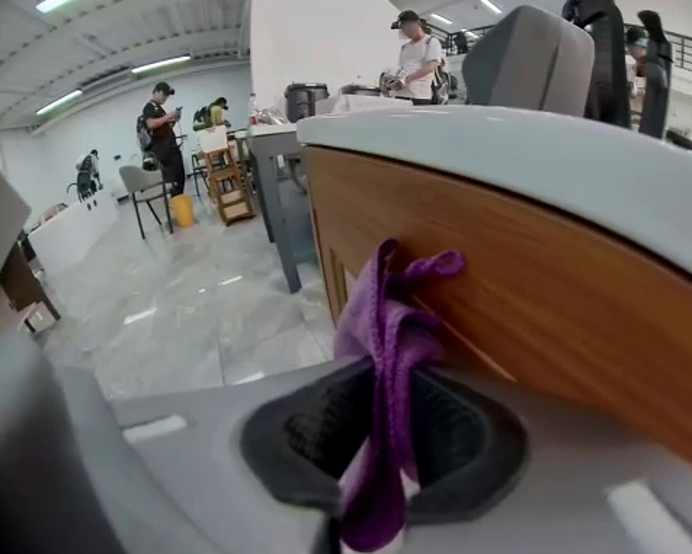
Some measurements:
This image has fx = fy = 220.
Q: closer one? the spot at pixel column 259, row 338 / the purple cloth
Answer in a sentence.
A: The closer one is the purple cloth.
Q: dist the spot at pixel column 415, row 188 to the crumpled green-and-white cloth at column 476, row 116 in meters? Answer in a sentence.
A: The camera can't see the crumpled green-and-white cloth from here.
